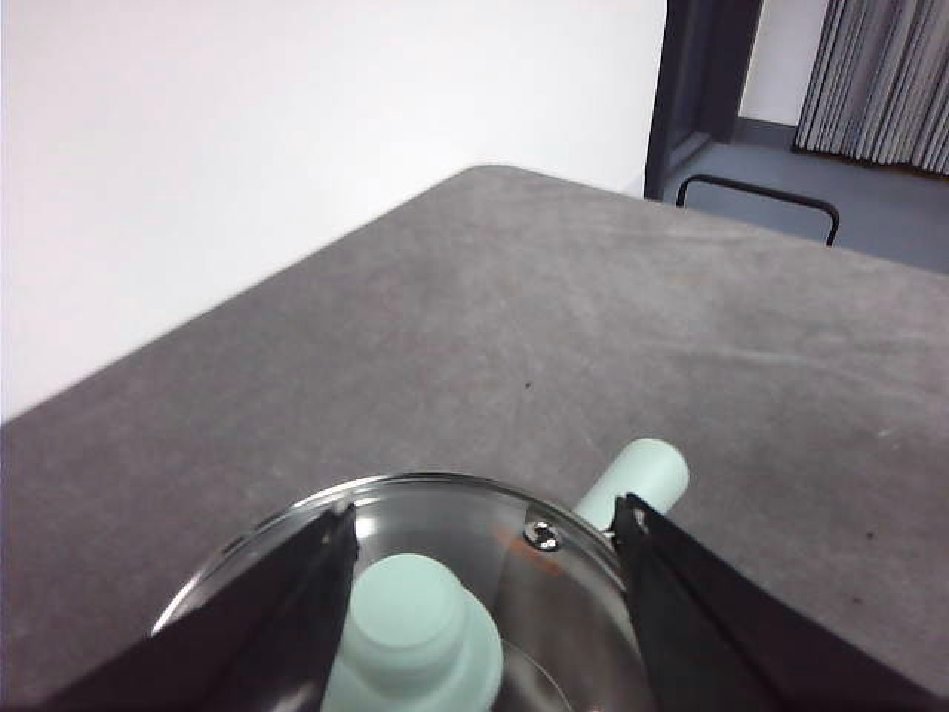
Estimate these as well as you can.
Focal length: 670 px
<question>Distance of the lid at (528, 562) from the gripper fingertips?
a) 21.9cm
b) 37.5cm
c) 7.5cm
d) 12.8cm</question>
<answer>d</answer>
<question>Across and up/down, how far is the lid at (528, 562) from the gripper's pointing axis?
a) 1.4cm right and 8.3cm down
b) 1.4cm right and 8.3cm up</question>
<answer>a</answer>
